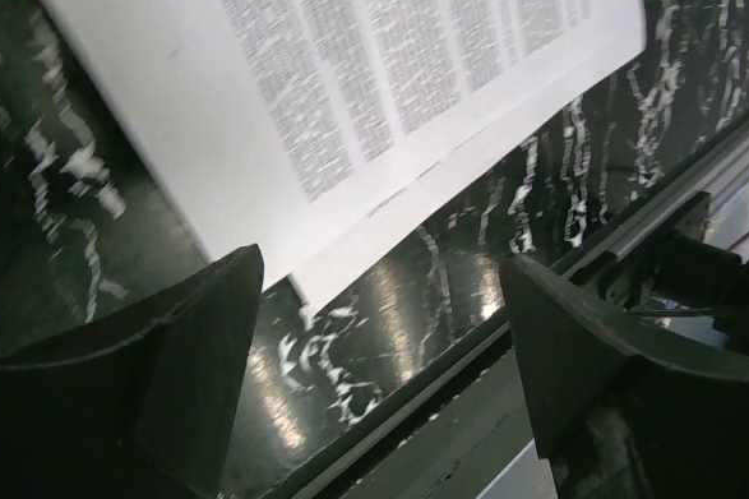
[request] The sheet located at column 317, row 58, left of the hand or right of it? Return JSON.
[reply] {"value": "left"}
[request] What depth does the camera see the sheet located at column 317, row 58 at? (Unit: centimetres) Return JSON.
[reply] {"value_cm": 20.4}
